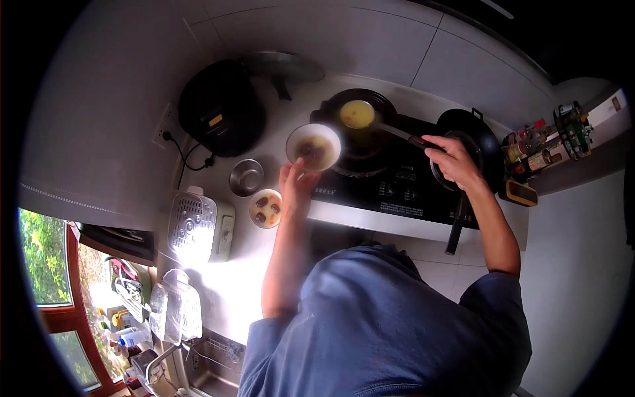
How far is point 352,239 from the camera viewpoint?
143.4 cm

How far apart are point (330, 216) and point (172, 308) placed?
83.4 cm

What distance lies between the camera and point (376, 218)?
701mm

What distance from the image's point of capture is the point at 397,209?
0.696 meters

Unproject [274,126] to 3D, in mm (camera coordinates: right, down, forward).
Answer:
(-236, -291, 776)

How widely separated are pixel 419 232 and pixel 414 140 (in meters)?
0.490

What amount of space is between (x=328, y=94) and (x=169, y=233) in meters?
0.826

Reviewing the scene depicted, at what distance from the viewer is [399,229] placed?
0.733 m

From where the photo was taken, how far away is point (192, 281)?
2.108 feet

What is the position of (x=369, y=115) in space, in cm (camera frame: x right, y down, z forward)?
(10.0, -22.0, 51.2)

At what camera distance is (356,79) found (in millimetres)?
717

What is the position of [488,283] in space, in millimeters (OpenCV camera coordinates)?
(281, 155, 263)

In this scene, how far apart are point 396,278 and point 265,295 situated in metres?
0.269

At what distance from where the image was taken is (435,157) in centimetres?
34.6

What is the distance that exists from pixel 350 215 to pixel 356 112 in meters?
0.333

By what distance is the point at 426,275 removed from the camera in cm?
149.6

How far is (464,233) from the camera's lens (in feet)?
5.178

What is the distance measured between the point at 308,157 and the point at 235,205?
0.392 m
